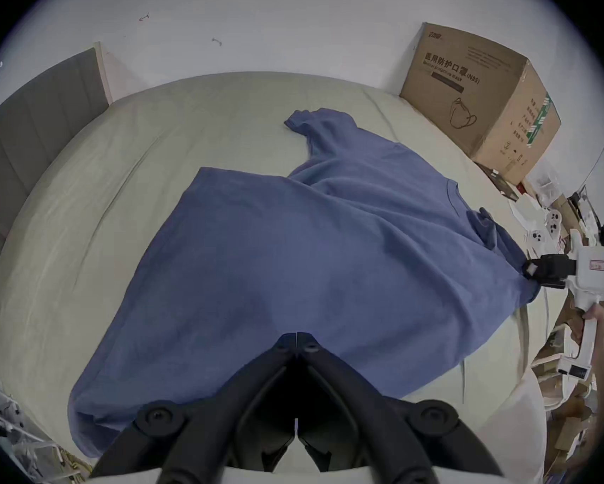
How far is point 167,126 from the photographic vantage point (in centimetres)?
32.0

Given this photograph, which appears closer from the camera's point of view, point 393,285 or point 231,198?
point 393,285

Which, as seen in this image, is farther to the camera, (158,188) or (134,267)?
(158,188)

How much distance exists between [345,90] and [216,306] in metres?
0.798

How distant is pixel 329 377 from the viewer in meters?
0.066

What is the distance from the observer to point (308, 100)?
46.0 centimetres

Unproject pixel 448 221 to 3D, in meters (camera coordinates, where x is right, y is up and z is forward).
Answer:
(0.230, 0.035, 0.261)

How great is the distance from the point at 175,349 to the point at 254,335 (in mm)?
71

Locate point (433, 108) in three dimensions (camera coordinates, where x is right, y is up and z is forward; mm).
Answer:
(589, 601, 648)

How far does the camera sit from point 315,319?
0.158 metres

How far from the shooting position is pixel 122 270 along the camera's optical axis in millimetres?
154

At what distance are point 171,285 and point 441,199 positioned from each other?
410 millimetres

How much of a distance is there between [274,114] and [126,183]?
1.030 feet

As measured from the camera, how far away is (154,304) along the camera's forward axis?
0.144 metres

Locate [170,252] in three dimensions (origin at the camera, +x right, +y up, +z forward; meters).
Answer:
(-0.133, -0.009, 0.174)

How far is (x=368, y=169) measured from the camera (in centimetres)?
29.8

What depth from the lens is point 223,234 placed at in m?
0.193

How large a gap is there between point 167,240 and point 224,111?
0.343 meters

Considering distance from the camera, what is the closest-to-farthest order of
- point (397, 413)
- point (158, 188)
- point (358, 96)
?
1. point (397, 413)
2. point (158, 188)
3. point (358, 96)

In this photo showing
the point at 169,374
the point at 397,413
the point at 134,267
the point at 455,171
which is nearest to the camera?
the point at 397,413

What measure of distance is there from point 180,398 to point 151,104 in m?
0.751

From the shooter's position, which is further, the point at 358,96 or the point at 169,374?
the point at 358,96

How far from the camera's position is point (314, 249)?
191 millimetres
